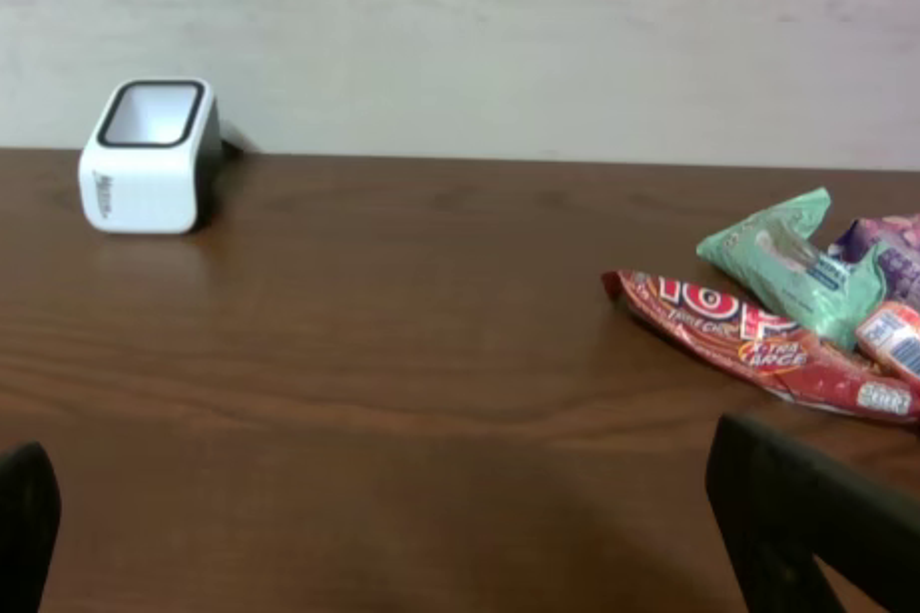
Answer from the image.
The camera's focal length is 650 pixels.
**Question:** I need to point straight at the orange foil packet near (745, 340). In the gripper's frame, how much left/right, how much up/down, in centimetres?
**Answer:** right: 21 centimetres, then down: 12 centimetres

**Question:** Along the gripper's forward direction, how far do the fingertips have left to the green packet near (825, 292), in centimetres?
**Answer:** 25 centimetres

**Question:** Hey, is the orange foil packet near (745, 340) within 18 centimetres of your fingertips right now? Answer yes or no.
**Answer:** no

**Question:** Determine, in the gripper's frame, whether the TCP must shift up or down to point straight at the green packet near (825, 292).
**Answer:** down

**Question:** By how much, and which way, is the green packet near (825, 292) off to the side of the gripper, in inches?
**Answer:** right: 10 inches

